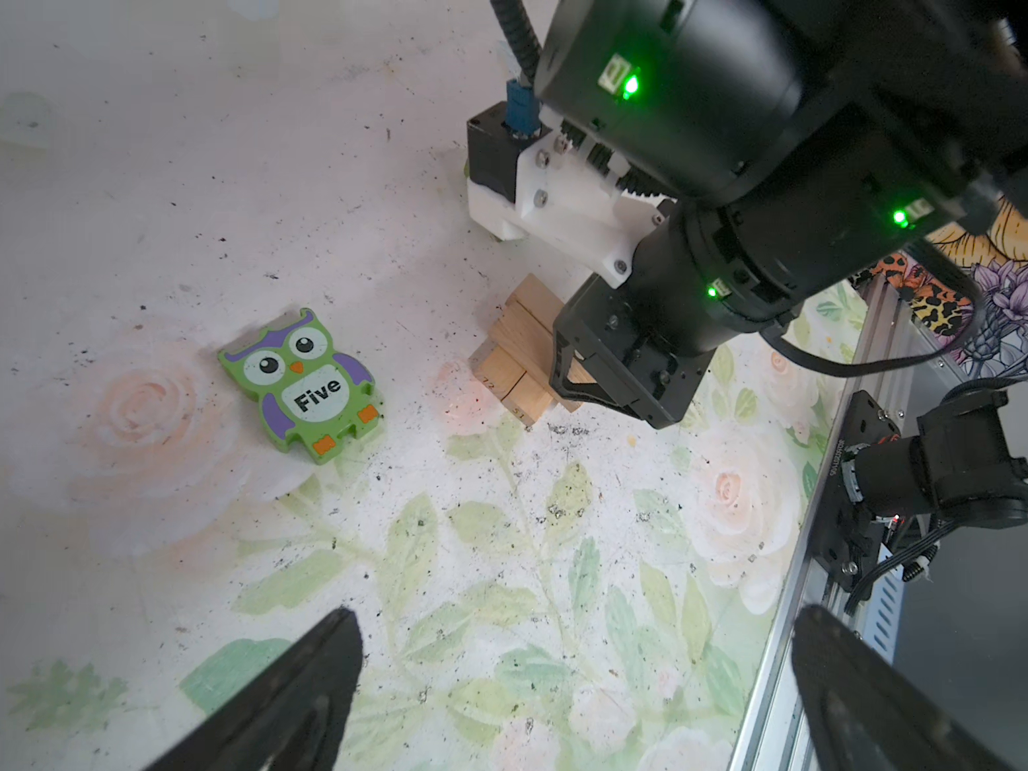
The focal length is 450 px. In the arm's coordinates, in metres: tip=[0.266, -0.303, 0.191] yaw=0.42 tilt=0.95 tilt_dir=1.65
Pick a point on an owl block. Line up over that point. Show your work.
Owl block: at (312, 386)
Spot straight below the gripper: (437, 609)
Error right in the image ≈ -0.079 m
Error up in the image ≈ 0.101 m
Image right, in the arm's axes = (cos(yaw), sin(yaw)) = (cos(0.42), sin(0.42)) = (0.913, 0.408)
Image up, in the arm's axes = (-sin(yaw), cos(yaw)) = (-0.408, 0.913)
Move = error right × image right + error up × image up = -0.079 × (0.913, 0.408) + 0.101 × (-0.408, 0.913) = (-0.113, 0.060) m
New position = tip + move = (0.266, -0.303) + (-0.113, 0.060) = (0.153, -0.243) m
Length of the move = √((-0.113)² + 0.060²) = 0.128 m
Lined up to begin with (within 0.02 m)? 0.128 ≥ 0.02, so no
